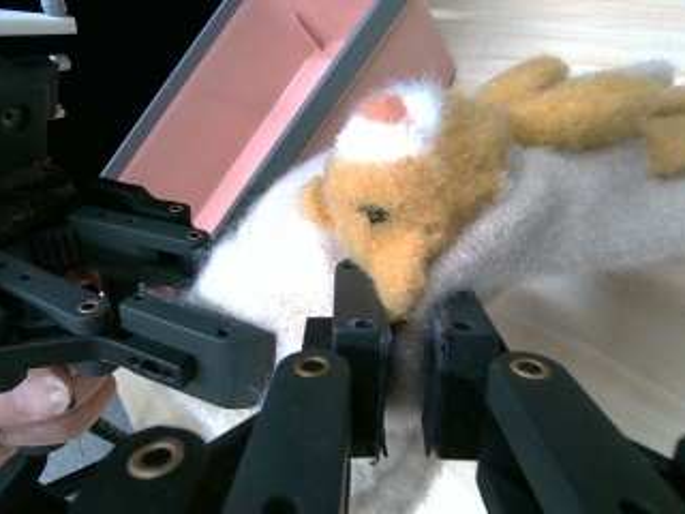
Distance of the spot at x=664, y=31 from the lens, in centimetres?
roughly 24.1 centimetres
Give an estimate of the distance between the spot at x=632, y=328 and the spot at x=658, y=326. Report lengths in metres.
roughly 0.009 metres
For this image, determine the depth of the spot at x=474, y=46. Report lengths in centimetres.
roughly 32.0 centimetres
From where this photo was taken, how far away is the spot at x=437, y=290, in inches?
roughly 3.4 inches
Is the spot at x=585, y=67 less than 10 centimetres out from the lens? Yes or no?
no
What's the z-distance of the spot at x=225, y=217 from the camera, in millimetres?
roughly 244 millimetres
